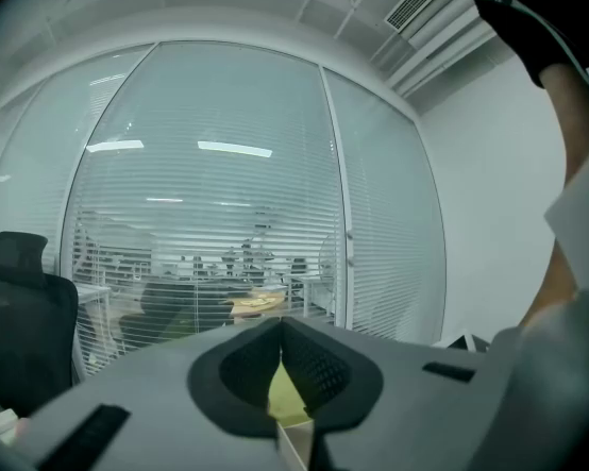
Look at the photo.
<question>What distance separates pixel (406, 139) from the camera? [inches]</question>
<answer>The camera is 40.6 inches from pixel (406, 139).</answer>
<question>What distance separates pixel (315, 190) from the camera? [inches]</question>
<answer>The camera is 24.0 inches from pixel (315, 190).</answer>
<question>What distance separates pixel (234, 155) from the camera? [inches]</question>
<answer>The camera is 20.0 inches from pixel (234, 155).</answer>
<question>What distance separates pixel (338, 239) from the camera? [inches]</question>
<answer>The camera is 24.3 inches from pixel (338, 239).</answer>
<question>What distance separates pixel (407, 131) from the camera? [inches]</question>
<answer>The camera is 42.7 inches from pixel (407, 131).</answer>
<question>What distance separates pixel (325, 217) from the camera? [inches]</question>
<answer>The camera is 24.1 inches from pixel (325, 217).</answer>
<question>Give me the depth of pixel (356, 246). [inches]</question>
<answer>That's 25.4 inches.</answer>
